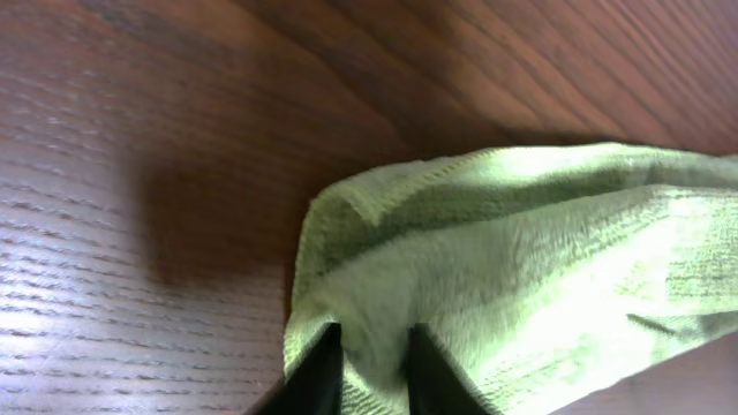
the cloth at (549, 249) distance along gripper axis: 4.8 centimeters
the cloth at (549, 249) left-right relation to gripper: right
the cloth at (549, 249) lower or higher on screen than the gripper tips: higher
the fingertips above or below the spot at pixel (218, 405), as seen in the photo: above
